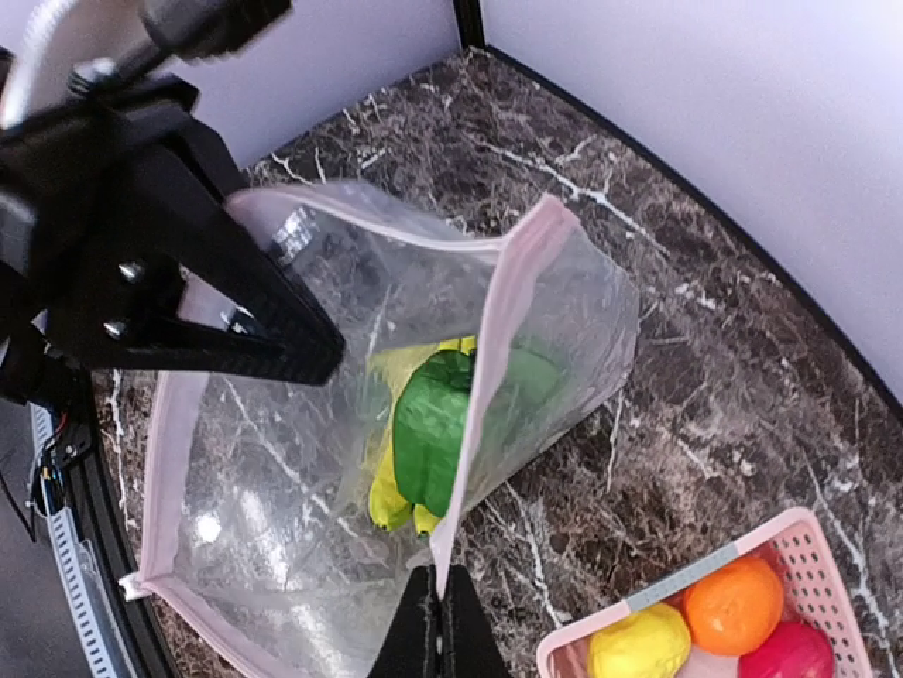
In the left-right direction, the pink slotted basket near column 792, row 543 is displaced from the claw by 256 millimeters to the right.
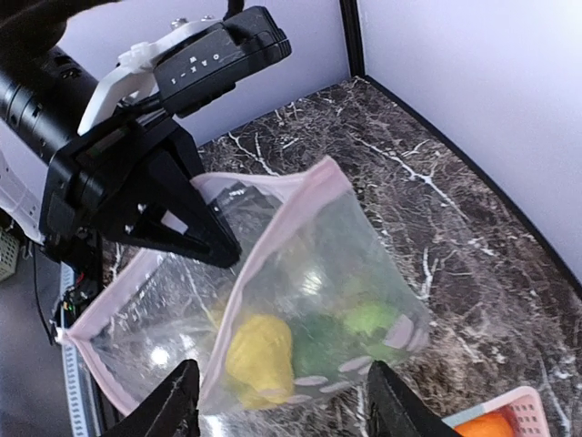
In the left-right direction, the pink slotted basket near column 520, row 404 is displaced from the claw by 264 millimeters to the right.
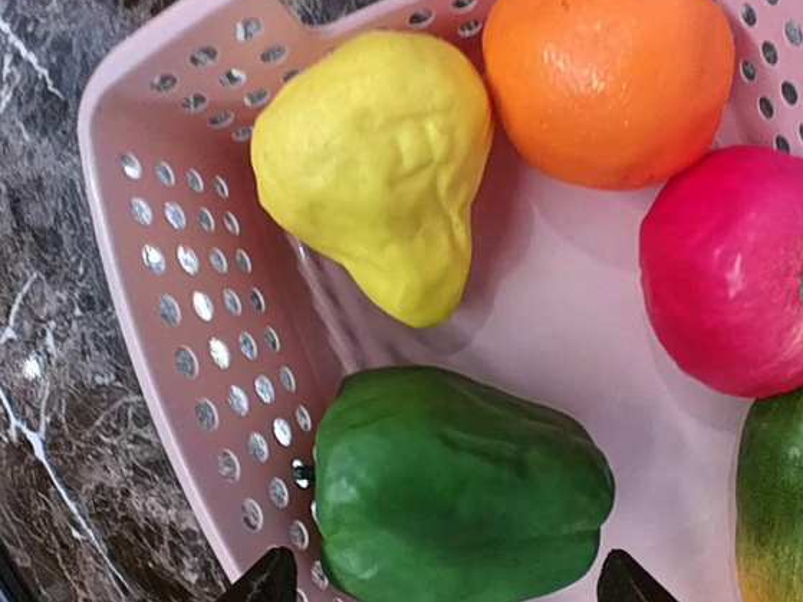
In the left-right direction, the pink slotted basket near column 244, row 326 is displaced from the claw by 66 millimeters to the left.
